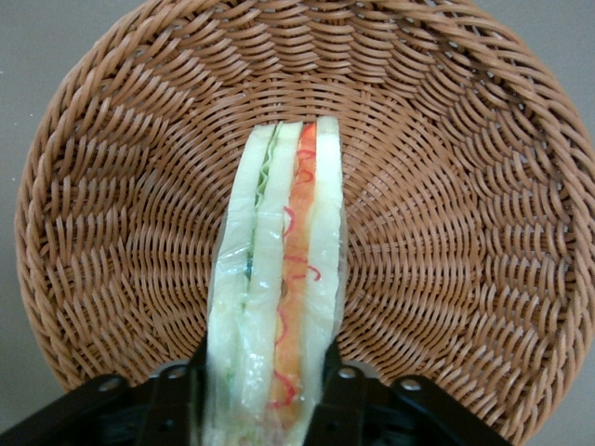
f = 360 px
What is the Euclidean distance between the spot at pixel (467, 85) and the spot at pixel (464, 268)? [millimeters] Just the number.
104
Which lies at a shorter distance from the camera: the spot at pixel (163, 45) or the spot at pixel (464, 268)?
spot at pixel (163, 45)
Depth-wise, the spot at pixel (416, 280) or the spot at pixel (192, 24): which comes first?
spot at pixel (192, 24)
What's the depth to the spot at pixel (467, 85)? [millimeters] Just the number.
169
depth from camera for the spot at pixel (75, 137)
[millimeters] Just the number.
178
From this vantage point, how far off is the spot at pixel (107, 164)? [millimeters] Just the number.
197
